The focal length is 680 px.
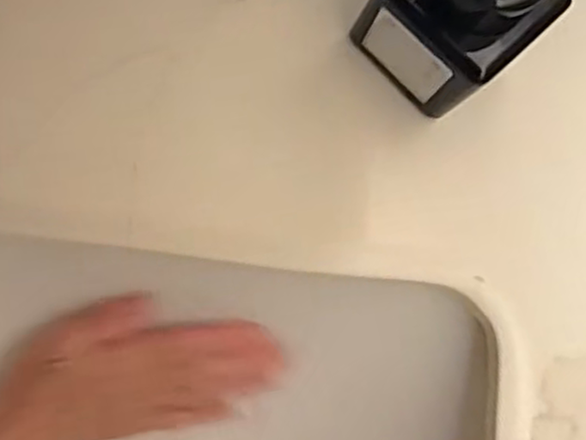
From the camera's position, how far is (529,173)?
1.240 feet

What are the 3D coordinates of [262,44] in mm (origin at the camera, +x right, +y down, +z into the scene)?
(-17, -95, 360)

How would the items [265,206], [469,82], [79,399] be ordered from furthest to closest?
[79,399] > [265,206] > [469,82]

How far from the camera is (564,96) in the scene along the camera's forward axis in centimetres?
38.3

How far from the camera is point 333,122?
1.204 feet

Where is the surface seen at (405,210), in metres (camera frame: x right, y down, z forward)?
(0.056, -0.007, 0.366)

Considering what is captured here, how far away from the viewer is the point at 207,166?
1.165 ft

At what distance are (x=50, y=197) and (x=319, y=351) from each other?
0.19 meters

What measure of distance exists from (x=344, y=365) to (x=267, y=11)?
0.21 meters

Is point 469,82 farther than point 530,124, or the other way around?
point 530,124

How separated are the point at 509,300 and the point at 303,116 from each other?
0.14 meters

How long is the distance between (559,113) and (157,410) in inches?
11.32

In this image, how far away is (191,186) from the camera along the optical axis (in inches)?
13.90

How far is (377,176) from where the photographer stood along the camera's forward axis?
14.44 inches

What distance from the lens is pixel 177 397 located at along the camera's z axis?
16.92 inches

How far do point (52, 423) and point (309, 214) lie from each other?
0.19 m

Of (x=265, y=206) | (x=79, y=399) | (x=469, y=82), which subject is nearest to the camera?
(x=469, y=82)

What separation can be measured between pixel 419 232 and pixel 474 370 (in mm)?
85

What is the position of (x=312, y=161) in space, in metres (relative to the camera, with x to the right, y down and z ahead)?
(0.009, -0.031, 0.363)

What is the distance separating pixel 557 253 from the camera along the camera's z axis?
37.4 cm

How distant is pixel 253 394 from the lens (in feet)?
1.46

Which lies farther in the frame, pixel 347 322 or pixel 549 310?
pixel 347 322

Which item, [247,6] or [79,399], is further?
[79,399]
